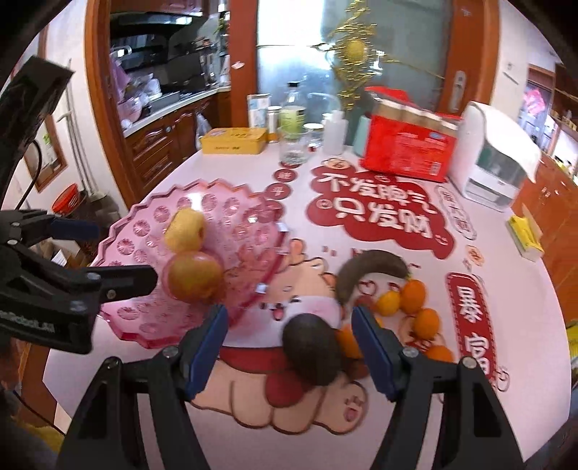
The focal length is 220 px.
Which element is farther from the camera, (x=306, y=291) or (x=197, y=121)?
(x=197, y=121)

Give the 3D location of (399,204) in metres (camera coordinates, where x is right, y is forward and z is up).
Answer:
(0.244, 0.443, 0.100)

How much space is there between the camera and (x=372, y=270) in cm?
30.3

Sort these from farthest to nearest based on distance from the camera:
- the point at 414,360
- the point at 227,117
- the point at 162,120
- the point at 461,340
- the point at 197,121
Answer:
the point at 227,117 → the point at 197,121 → the point at 162,120 → the point at 461,340 → the point at 414,360

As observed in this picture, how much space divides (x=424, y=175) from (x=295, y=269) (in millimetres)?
487

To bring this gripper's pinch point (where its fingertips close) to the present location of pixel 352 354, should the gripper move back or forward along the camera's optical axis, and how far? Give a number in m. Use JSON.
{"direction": "forward", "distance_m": 0.073}

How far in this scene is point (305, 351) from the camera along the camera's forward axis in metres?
0.194

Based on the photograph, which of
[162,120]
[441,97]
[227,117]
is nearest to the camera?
[441,97]

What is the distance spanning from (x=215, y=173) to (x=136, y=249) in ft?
0.942

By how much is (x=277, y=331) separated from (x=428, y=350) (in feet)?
0.618

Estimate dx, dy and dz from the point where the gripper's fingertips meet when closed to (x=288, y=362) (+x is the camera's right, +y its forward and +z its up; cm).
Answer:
(-0.3, 9.8, -9.1)

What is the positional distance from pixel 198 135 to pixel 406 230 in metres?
1.811

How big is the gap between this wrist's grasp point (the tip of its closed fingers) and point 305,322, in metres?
0.091

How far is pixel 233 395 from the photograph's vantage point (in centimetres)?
19.7

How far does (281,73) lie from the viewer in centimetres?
54.5

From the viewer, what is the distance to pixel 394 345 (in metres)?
0.073

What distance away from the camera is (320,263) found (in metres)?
0.325

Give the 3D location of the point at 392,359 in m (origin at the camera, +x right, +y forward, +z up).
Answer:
(0.037, 0.066, -0.040)

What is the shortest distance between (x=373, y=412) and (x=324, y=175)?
1.571 ft

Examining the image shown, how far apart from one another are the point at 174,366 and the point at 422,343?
0.293 m

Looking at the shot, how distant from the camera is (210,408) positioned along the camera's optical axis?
0.601 feet

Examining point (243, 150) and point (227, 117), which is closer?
point (243, 150)

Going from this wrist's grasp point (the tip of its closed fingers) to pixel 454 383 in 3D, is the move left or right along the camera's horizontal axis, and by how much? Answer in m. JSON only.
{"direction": "right", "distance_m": 0.057}

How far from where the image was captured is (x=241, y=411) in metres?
0.185

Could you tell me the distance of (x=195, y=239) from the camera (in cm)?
28.3

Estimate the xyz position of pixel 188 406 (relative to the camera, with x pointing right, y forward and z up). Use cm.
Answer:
(-11.3, 18.0, -17.6)

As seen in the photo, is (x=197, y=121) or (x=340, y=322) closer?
(x=340, y=322)
